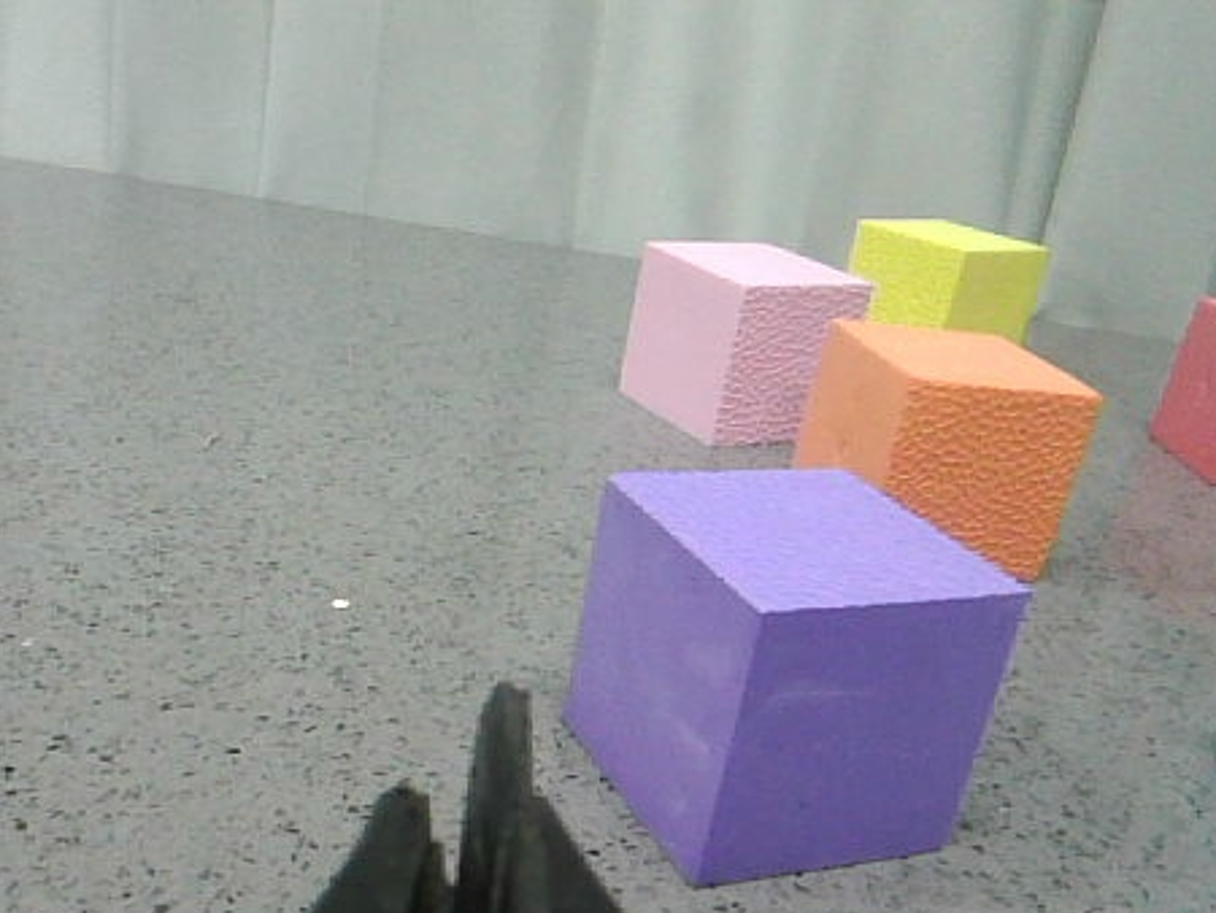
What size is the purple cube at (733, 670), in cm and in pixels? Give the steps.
Physical size ≈ 8.2 cm
Edge pixels: (579, 644), (987, 715)
Apparent size = √((987 - 579)² + (715 - 644)²) = 414 px
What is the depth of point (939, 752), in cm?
25.6
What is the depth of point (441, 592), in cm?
34.6
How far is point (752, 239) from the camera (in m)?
0.763
